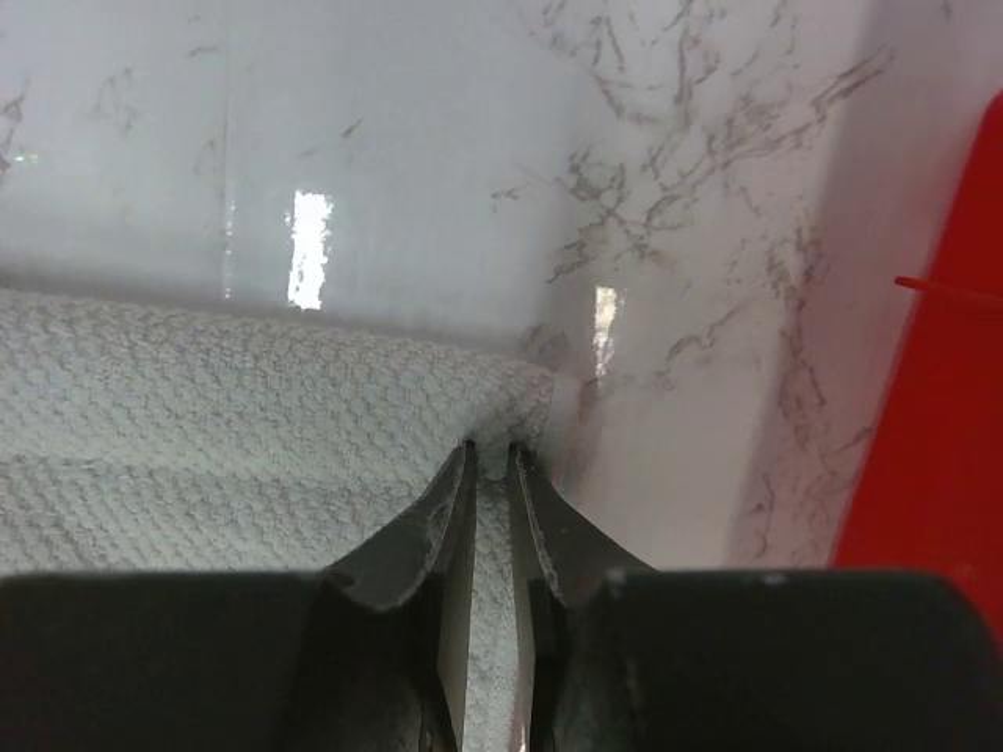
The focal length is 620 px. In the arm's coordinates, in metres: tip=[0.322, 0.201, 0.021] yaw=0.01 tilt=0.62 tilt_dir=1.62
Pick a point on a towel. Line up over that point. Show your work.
Towel: at (179, 439)
Spot straight below the gripper: (491, 455)
Gap right in the image ≈ -0.076 m
Gap up in the image ≈ 0.007 m
Image right, in the arm's axes = (cos(yaw), sin(yaw)) = (cos(0.01), sin(0.01)) = (1.000, 0.010)
Image up, in the arm's axes = (-sin(yaw), cos(yaw)) = (-0.010, 1.000)
Move = gap right × image right + gap up × image up = -0.076 × (1.000, 0.010) + 0.007 × (-0.010, 1.000) = (-0.076, 0.006) m
Target = tip + move = (0.322, 0.201) + (-0.076, 0.006) = (0.246, 0.207) m
Distance to move = √((-0.076)² + 0.006²) = 0.076 m
Lined up to begin with (within 0.02 m)? 0.076 ≥ 0.02, so no
